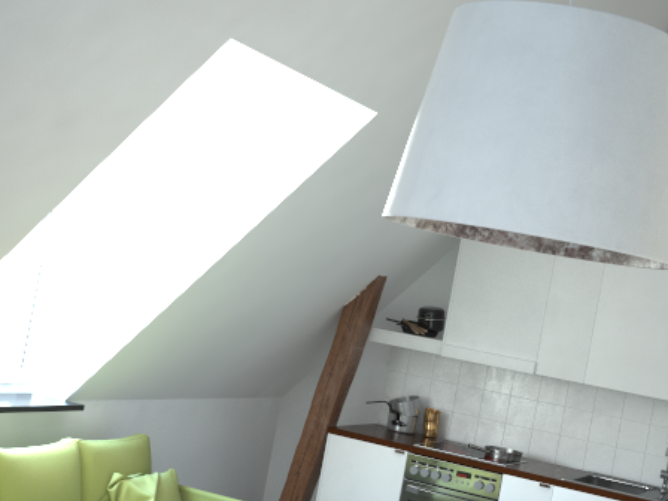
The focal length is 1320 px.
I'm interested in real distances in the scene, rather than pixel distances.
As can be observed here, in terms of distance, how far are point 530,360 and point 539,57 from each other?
5123 millimetres

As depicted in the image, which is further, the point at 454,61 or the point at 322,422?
the point at 322,422

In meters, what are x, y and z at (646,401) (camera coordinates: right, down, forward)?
(1.89, 0.92, 7.94)

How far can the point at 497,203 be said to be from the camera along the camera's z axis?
9.10ft

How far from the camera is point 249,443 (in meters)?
8.60

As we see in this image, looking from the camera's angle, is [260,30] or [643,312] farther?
[643,312]

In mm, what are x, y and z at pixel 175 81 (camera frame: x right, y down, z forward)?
(-578, -617, 4845)

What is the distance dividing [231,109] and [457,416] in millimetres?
2923

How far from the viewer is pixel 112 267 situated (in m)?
6.64

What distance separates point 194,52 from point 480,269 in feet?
11.7

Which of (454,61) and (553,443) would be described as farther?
(553,443)

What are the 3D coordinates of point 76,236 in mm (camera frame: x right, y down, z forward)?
(-1300, -72, 6742)

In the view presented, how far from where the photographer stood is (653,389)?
747 cm

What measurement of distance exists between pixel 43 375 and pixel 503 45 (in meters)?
4.42

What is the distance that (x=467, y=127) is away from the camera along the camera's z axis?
2860 mm

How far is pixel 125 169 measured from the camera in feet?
21.9

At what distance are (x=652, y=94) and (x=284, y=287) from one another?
14.8 ft

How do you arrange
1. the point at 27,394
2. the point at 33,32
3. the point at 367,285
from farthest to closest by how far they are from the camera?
the point at 367,285 > the point at 27,394 > the point at 33,32

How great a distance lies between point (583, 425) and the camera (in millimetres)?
8074

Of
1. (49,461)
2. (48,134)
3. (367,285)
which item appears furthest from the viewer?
(367,285)

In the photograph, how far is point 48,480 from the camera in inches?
235

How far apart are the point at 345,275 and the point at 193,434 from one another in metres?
1.33

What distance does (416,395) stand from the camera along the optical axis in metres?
8.46
